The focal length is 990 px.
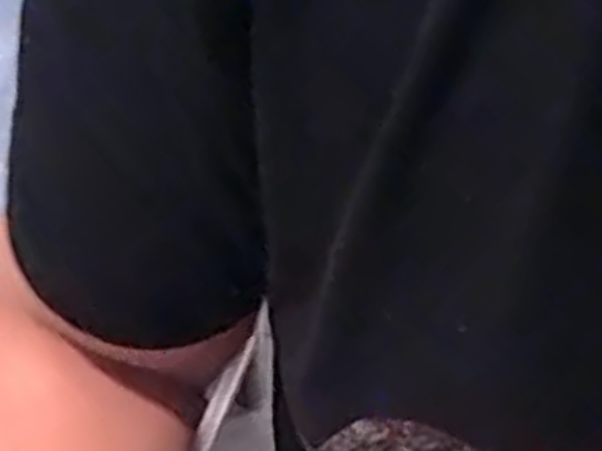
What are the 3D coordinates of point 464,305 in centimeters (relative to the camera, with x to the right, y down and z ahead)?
(3.6, 1.8, 22.9)

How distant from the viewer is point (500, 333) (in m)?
0.228

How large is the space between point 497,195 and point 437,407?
6.7cm

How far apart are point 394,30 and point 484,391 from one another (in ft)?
0.290

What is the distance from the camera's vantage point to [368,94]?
0.217 m

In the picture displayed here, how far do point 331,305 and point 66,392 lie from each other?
134mm

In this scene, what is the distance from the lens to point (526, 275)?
21.5 centimetres

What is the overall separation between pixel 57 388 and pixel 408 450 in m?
0.141

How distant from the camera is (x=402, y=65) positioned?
0.687ft

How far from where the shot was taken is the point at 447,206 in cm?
21.9

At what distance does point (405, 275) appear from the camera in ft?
0.773

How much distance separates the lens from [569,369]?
221 mm

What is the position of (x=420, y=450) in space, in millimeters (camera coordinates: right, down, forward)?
(31, 59, 264)

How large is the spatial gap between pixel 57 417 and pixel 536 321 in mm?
193

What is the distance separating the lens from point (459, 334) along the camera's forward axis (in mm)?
235

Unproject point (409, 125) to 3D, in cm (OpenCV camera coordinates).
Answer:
(2.3, -2.1, 21.4)

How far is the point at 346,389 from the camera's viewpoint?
27.1cm
